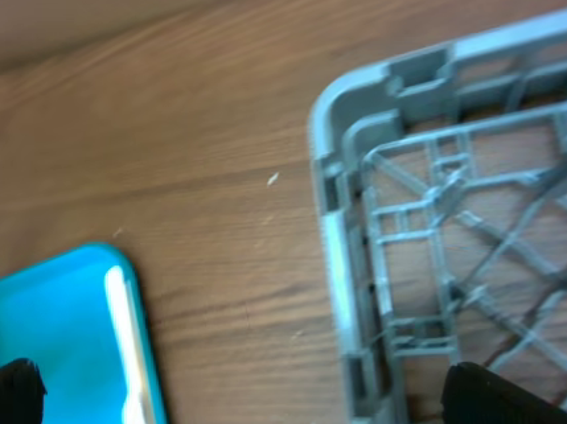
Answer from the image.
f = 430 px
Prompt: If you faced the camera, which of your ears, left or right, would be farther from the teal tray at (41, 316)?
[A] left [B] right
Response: A

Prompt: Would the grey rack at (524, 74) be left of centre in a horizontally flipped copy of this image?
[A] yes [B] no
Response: A

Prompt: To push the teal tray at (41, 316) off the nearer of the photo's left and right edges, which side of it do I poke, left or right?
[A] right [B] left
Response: A

